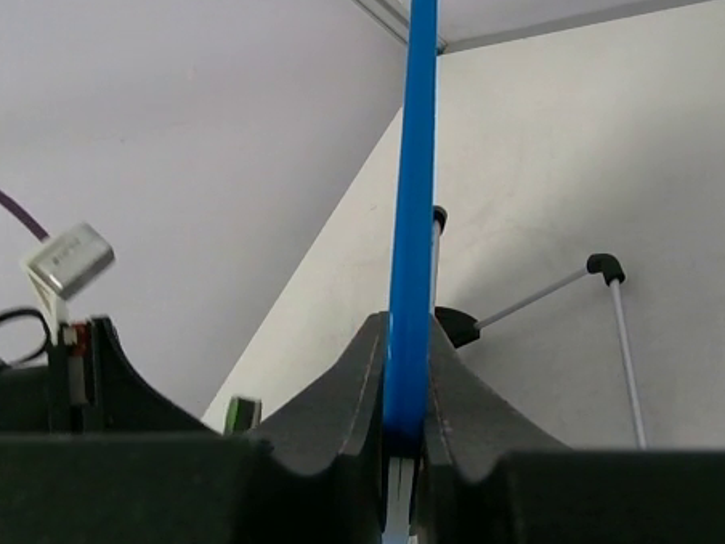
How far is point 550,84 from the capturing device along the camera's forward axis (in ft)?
1.66

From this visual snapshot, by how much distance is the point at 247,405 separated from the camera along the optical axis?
0.44m

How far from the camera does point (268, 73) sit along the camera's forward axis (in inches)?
29.57

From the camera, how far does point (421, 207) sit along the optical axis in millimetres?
98

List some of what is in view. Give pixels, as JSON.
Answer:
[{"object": "thin wire stand", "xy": [610, 265]}]

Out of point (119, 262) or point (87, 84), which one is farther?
point (119, 262)

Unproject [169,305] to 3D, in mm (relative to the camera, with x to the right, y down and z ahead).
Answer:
(-233, 40, 774)

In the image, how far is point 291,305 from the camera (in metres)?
0.72

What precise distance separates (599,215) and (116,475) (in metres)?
0.38

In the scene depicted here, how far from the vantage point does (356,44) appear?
777 mm

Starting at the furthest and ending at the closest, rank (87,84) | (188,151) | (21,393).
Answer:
(188,151), (87,84), (21,393)

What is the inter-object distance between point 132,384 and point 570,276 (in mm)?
273

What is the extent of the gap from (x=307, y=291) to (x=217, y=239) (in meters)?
0.15

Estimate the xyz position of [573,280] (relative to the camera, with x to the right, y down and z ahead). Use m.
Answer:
(0.126, 0.005, 0.366)

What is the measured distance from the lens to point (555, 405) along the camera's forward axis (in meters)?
0.33

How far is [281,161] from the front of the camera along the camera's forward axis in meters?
0.78

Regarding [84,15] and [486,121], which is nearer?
[486,121]

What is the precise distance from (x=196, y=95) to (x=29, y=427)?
46.6 centimetres
